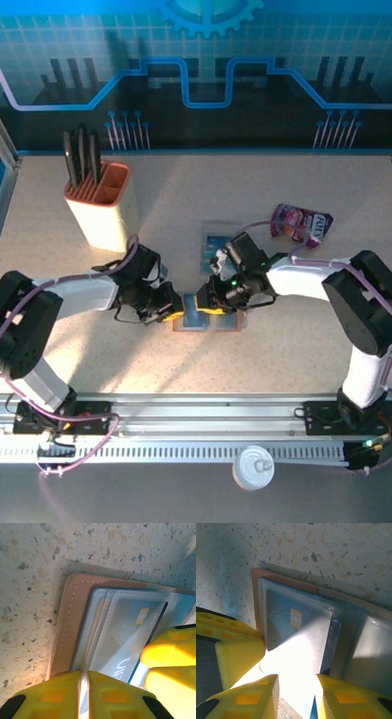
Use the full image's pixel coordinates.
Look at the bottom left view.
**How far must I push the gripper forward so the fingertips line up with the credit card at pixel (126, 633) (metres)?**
roughly 0.016 metres

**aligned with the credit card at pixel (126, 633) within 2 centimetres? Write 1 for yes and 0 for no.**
0

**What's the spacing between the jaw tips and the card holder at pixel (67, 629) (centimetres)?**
roughly 3.7 centimetres

